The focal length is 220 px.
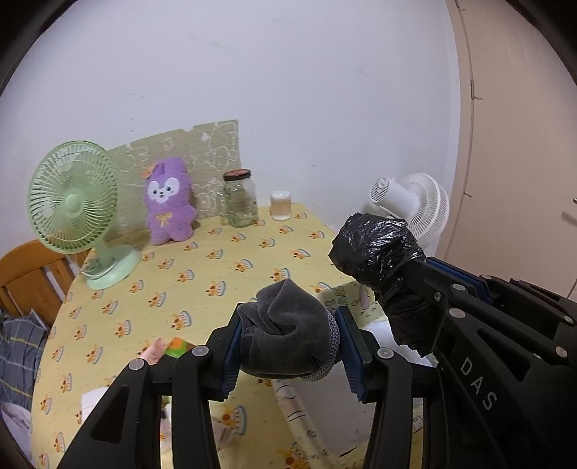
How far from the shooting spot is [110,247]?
0.496 m

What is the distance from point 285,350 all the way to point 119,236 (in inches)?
27.98

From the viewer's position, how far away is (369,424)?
0.169 metres

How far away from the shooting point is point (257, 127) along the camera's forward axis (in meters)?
0.554

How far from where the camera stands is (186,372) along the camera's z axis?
0.202 feet

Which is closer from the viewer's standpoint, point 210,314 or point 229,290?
point 210,314

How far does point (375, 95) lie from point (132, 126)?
0.778 meters

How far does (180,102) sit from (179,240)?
0.379 m

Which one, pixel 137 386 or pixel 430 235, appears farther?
pixel 430 235

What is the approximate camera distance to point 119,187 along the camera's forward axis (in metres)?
0.480

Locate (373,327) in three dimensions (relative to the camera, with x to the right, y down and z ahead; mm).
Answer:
(110, 100, 272)

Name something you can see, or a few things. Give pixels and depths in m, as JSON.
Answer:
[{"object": "grey knitted cuff", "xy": [333, 342], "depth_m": 0.089}, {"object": "small white-capped tub", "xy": [280, 206], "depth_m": 0.575}, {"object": "green patterned board", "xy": [202, 152], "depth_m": 0.535}, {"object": "yellow cake-print tablecloth", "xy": [202, 274], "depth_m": 0.405}]

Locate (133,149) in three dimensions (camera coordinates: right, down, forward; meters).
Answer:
(-0.433, -0.281, 0.448)

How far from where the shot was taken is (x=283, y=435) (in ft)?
0.566

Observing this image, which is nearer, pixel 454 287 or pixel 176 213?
pixel 454 287

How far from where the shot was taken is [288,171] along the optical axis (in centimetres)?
65.4

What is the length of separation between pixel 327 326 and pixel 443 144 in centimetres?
115.4

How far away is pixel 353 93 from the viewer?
578mm
